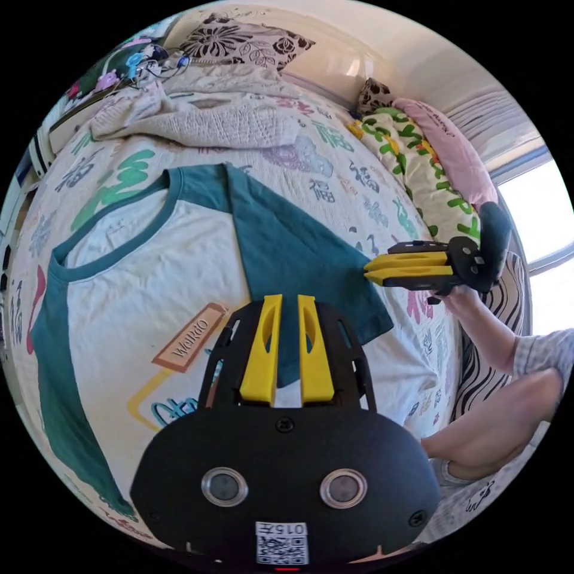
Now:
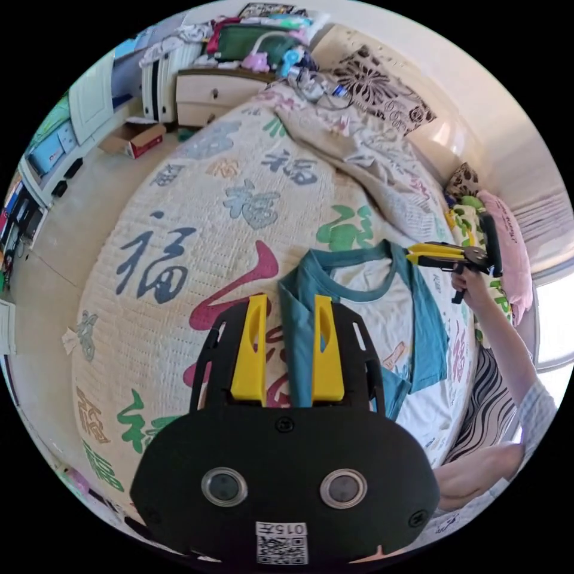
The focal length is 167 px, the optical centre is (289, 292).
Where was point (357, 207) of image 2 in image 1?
[121, 161]
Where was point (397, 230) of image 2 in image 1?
[208, 149]
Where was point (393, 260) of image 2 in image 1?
[171, 189]
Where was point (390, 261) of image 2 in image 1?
[166, 192]
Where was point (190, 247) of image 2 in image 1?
out of view
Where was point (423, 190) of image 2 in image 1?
[302, 107]
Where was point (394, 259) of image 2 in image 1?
[175, 185]
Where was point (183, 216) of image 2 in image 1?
out of view
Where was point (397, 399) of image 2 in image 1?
hidden
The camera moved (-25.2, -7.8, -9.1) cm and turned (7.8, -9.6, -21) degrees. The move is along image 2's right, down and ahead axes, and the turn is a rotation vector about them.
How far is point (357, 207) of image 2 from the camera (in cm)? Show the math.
Match in image 1: (121, 161)
Lens distortion: too large to triangulate
Depth ≈ 25.9 cm
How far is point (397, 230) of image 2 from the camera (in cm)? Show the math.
Match in image 1: (208, 149)
Lens distortion: too large to triangulate
Depth ≈ 32.0 cm
